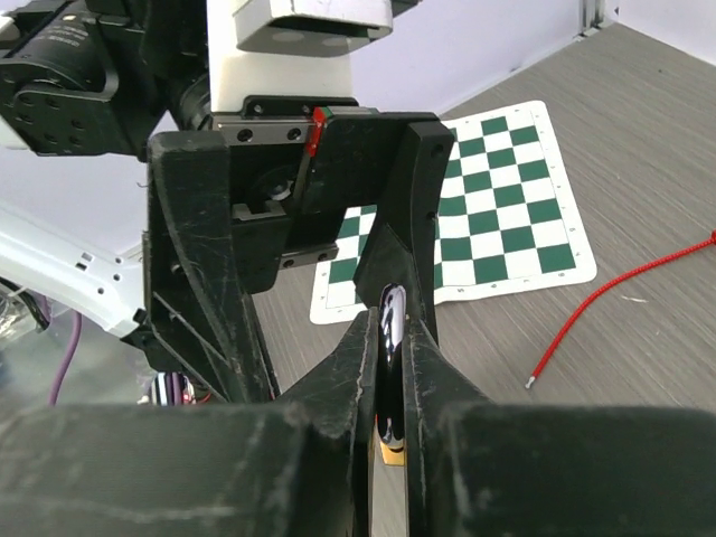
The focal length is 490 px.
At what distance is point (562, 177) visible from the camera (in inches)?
23.40

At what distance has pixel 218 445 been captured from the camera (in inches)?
1.32

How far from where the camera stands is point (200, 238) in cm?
17.1

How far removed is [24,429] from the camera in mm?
36

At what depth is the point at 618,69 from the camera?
68.0 centimetres

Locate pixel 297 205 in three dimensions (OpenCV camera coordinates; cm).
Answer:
(-2.4, -2.6, 20.0)

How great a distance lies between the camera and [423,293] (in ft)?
0.75

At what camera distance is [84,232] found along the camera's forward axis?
76.7 centimetres

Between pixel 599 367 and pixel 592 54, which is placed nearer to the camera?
pixel 599 367

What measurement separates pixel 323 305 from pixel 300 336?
0.153ft

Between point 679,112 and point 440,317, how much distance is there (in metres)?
0.42

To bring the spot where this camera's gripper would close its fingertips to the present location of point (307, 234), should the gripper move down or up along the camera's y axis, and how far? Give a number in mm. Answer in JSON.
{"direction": "up", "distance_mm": 32}

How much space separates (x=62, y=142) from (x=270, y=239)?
6.26 inches

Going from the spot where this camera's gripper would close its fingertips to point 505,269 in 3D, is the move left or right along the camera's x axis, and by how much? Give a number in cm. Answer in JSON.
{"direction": "right", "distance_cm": 15.8}

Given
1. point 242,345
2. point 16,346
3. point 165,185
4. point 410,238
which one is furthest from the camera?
point 16,346

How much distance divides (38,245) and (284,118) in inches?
13.23

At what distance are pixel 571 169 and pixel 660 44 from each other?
0.29 meters

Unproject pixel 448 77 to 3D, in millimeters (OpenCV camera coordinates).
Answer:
(153, -322, 806)

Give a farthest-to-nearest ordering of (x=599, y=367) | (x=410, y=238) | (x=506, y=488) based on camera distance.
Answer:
(x=599, y=367)
(x=410, y=238)
(x=506, y=488)

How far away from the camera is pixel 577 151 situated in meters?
0.61

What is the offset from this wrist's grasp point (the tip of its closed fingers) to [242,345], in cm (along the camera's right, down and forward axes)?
(-5.2, 1.1, 3.3)

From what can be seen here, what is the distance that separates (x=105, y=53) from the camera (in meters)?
0.25

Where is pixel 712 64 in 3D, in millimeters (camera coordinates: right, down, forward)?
(493, -285, 627)

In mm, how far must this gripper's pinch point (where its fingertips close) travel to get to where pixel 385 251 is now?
86

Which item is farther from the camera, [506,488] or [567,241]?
[567,241]

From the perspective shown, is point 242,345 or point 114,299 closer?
point 242,345

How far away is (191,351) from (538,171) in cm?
53.2
